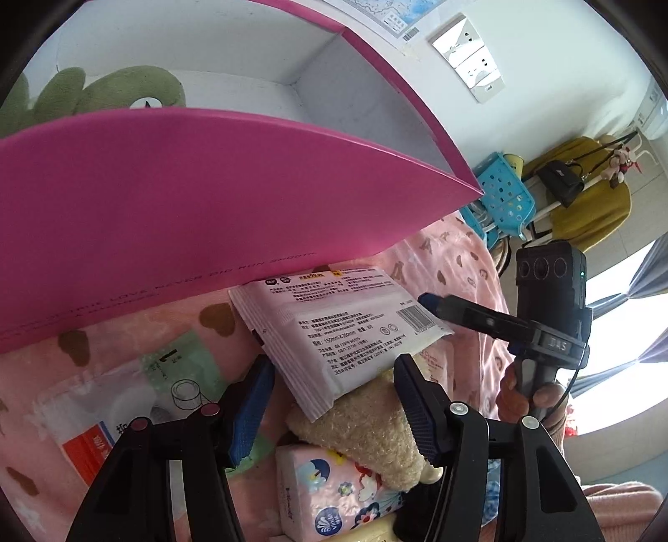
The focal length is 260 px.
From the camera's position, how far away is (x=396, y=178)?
3.03 inches

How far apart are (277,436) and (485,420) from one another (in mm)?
91

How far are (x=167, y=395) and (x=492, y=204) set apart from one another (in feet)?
3.04

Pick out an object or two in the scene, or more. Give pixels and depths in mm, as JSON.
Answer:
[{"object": "beige plush", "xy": [368, 429], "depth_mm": 94}]

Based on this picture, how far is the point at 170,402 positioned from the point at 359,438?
0.258 ft

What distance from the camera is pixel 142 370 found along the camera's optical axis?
8.1 cm

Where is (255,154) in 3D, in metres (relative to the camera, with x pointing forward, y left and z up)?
(0.042, 0.015, 0.026)

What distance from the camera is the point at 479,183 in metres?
0.72

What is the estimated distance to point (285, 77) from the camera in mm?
215

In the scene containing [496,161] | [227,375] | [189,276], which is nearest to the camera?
[189,276]

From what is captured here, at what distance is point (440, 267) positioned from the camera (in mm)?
270

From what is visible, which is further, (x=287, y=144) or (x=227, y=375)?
(x=227, y=375)

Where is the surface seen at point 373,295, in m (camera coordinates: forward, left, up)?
(0.152, -0.023, -0.002)

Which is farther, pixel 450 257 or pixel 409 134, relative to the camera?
pixel 450 257

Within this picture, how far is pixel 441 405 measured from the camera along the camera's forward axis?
7.8 centimetres

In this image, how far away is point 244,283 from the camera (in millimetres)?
127

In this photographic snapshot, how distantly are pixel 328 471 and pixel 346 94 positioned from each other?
287 mm

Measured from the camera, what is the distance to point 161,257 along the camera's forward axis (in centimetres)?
6.1
